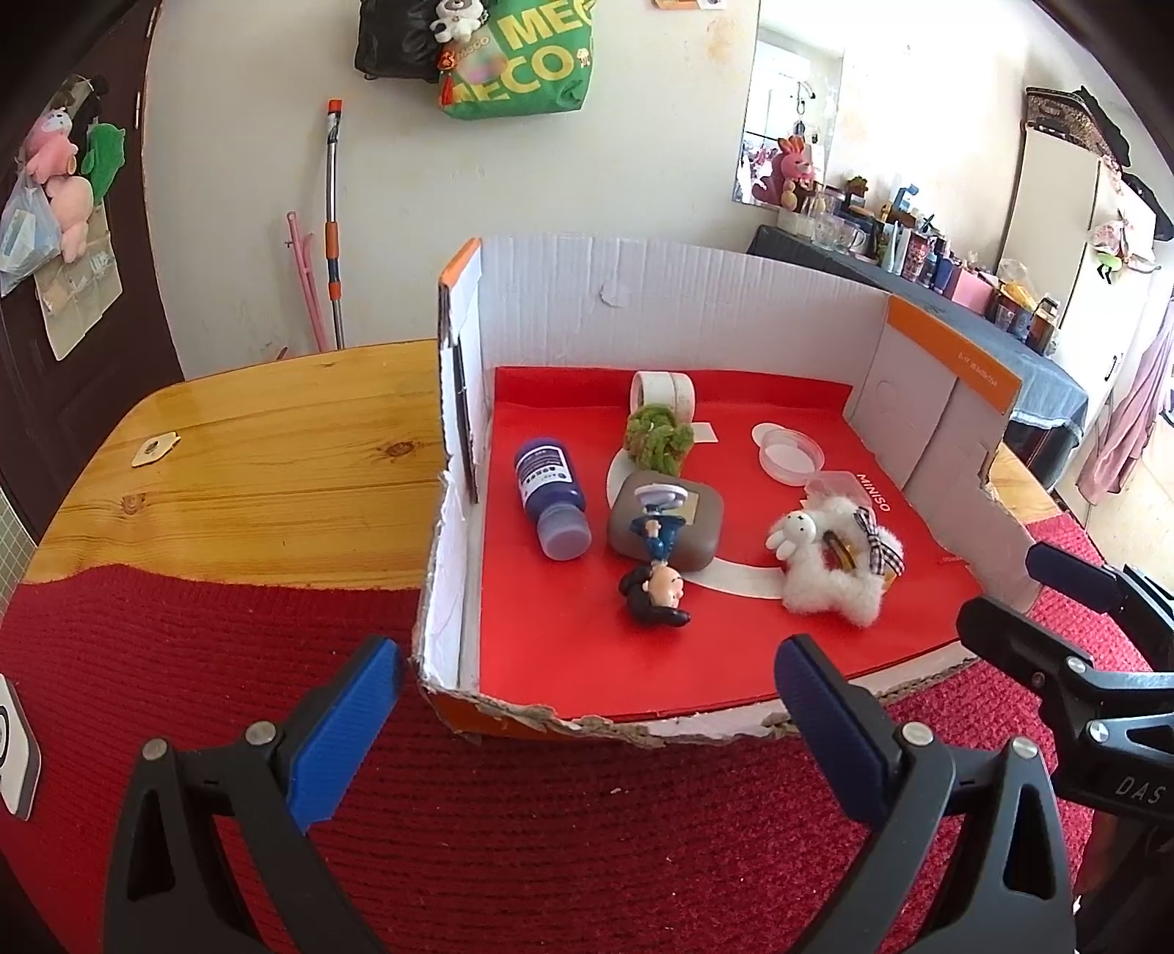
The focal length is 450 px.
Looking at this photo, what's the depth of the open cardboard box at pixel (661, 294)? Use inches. 9.5 inches
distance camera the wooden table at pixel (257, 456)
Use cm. 24.0 centimetres
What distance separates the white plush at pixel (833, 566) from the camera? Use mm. 174 millimetres
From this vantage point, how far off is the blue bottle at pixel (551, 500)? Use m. 0.186 metres
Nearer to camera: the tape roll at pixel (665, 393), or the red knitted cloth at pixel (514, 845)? the red knitted cloth
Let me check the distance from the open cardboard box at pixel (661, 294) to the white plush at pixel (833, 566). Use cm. 17.7 centimetres
